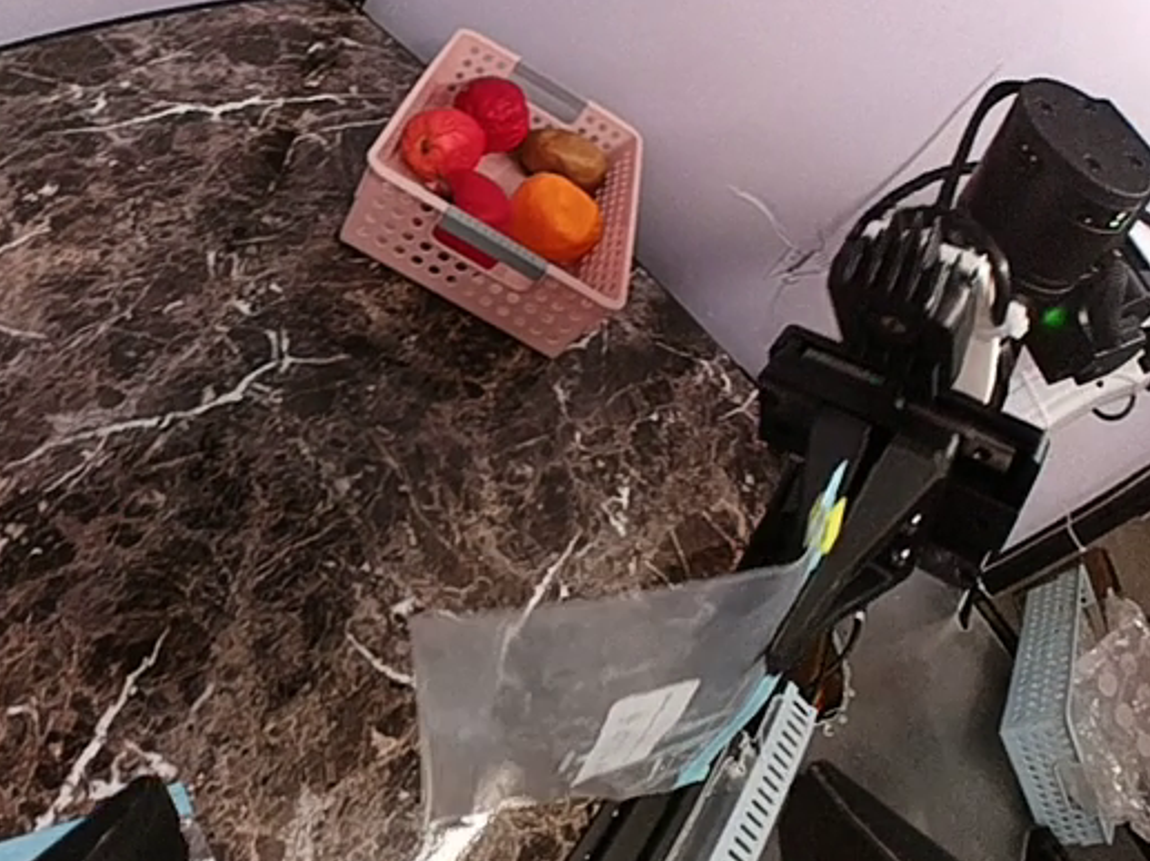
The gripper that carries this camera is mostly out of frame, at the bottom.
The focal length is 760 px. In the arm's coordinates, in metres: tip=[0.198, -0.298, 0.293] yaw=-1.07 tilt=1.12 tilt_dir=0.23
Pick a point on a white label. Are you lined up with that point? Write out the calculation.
White label: pixel (637, 724)
Where the gripper would land if it went straight down: (191, 859)
Error right in the picture ≈ 0.090 m
Error up in the picture ≈ 0.037 m
Picture right, in the arm's axes = (cos(yaw), sin(yaw)) = (cos(-1.07), sin(-1.07)) = (0.480, -0.877)
Picture up, in the arm's axes = (-sin(yaw), cos(yaw)) = (0.877, 0.480)
Move = error right · picture right + error up · picture up = 0.090 · (0.480, -0.877) + 0.037 · (0.877, 0.480) = (0.076, -0.061) m
Target = tip + move = (0.198, -0.298) + (0.076, -0.061) = (0.274, -0.359) m
Length of the move = √(0.076² + (-0.061)²) = 0.097 m
Lined up (within 0.02 m)? 0.097 ≥ 0.02, so no
